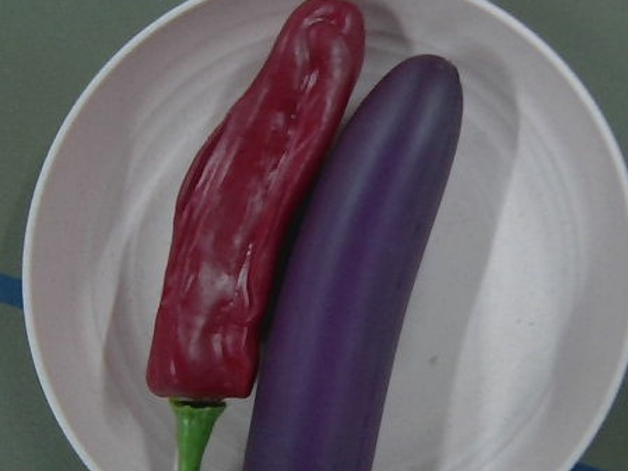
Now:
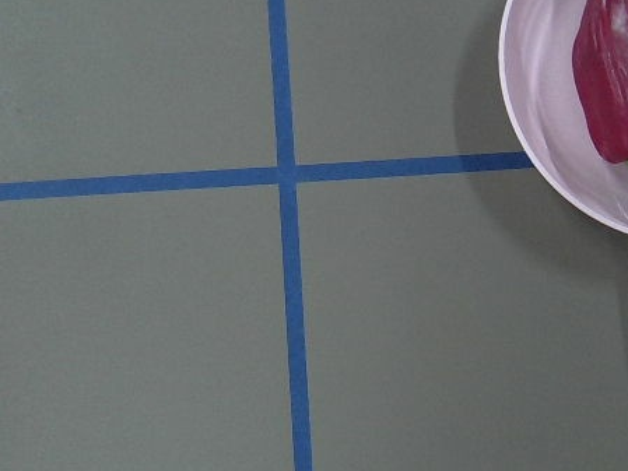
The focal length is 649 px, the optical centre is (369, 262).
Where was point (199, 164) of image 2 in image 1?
out of view
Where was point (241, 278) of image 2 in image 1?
out of view
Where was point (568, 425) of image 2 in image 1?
out of view
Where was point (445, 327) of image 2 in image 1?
out of view
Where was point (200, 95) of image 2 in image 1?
out of view
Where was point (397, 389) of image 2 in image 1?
out of view
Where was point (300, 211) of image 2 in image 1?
out of view
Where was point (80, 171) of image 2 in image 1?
out of view
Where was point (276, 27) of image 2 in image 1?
out of view
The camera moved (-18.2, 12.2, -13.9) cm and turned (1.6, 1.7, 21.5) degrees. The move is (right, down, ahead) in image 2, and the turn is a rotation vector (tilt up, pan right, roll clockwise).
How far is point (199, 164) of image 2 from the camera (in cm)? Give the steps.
In image 1: out of view, so can't triangulate
Depth ≈ 37.2 cm
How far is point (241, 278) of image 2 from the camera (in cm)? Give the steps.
In image 1: out of view, so can't triangulate
Depth ≈ 36.8 cm
